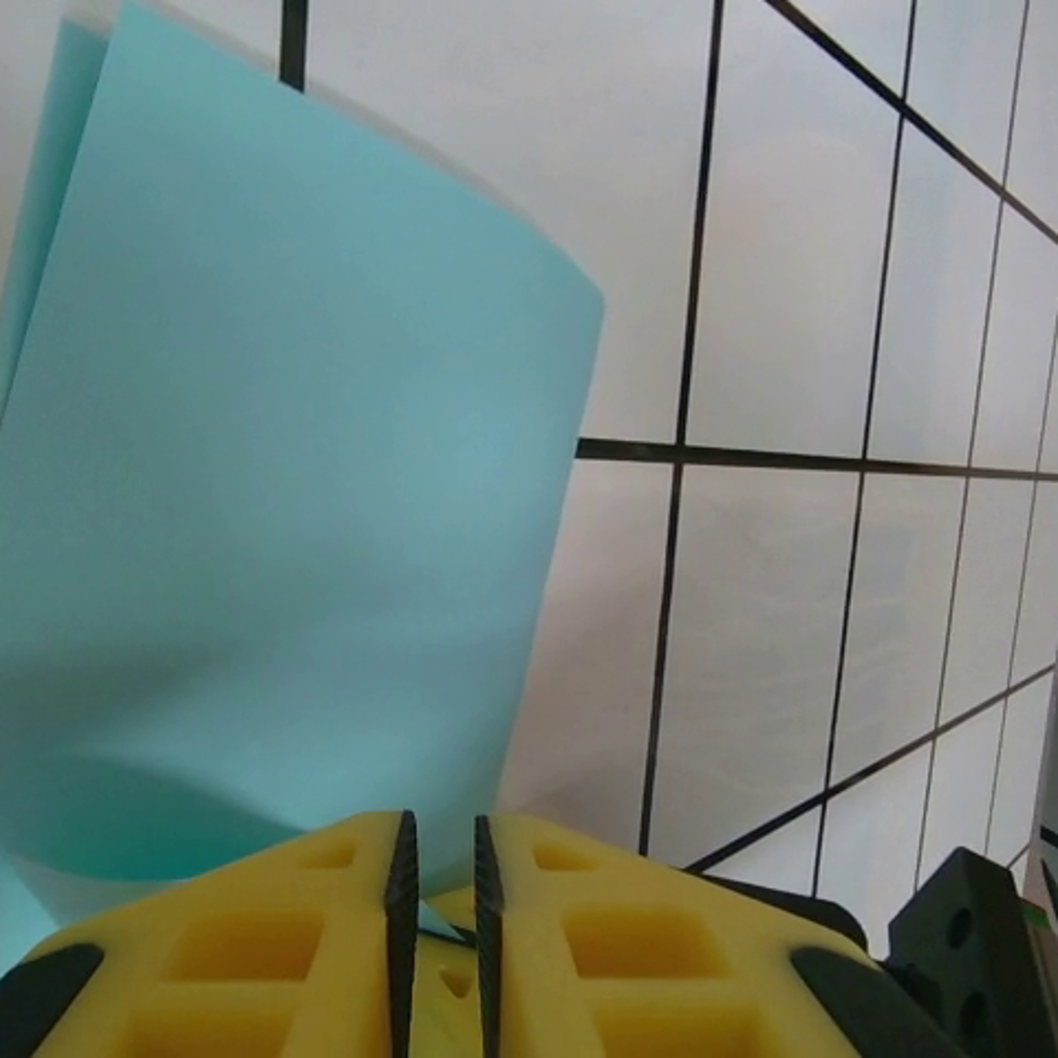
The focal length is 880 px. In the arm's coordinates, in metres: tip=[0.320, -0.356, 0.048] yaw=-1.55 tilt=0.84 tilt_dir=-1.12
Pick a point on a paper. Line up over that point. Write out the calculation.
Paper: pixel (254, 534)
Going straight down, the gripper lands at: (250, 753)
Offset right in the image ~ 0.002 m
Offset up in the image ~ 0.031 m
Image right, in the arm's axes = (cos(yaw), sin(yaw)) = (cos(-1.55), sin(-1.55)) = (0.021, -1.000)
Image up, in the arm's axes = (-sin(yaw), cos(yaw)) = (1.000, 0.021)
Move = offset right * image right + offset up * image up = 0.002 * (0.021, -1.000) + 0.031 * (1.000, 0.021) = (0.031, -0.001) m
New position = tip + move = (0.320, -0.356) + (0.031, -0.001) = (0.351, -0.357) m
Length of the move = sqrt(0.031**2 + (-0.001)**2) = 0.031 m
Lined up to begin with (within 0.02 m)? 0.031 >= 0.02, so no
